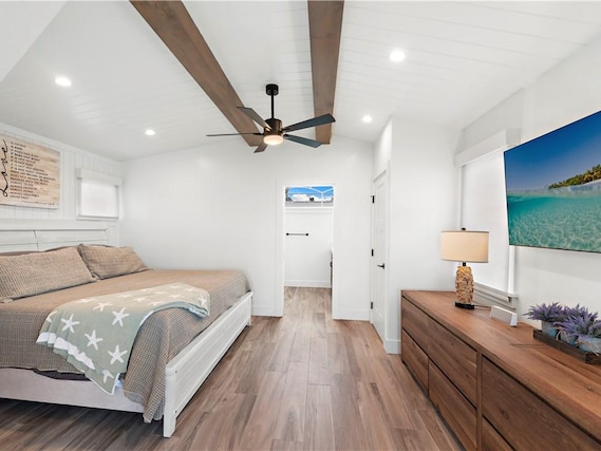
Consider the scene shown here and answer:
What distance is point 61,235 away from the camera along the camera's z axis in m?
3.44

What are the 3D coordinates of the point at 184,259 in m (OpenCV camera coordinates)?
(-1.84, 0.53, 4.55)

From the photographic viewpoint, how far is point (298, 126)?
257cm

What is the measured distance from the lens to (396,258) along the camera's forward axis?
10.5 feet

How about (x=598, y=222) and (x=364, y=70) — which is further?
(x=364, y=70)

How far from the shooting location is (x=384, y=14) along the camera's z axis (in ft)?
5.81

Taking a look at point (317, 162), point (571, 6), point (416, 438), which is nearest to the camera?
point (571, 6)

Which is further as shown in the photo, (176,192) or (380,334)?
(176,192)

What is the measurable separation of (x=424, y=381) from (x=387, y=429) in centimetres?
60

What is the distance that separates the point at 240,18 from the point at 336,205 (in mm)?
2883

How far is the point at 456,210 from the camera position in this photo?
3.13m

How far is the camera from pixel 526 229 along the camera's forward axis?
202 cm

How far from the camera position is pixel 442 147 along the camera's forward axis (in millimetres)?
3181

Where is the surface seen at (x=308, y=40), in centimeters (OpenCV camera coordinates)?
(6, -135, 216)

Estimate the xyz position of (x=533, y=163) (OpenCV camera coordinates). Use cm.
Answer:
(148, -40, 194)

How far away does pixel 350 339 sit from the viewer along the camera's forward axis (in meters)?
3.61

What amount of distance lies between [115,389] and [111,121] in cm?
274

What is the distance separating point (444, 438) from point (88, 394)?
7.82ft

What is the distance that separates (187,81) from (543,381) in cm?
312

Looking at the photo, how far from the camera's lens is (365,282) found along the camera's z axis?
4.41 metres

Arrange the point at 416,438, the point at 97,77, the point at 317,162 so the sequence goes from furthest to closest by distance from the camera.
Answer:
the point at 317,162, the point at 97,77, the point at 416,438

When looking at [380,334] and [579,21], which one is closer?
[579,21]

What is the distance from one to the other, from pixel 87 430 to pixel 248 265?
2795 millimetres
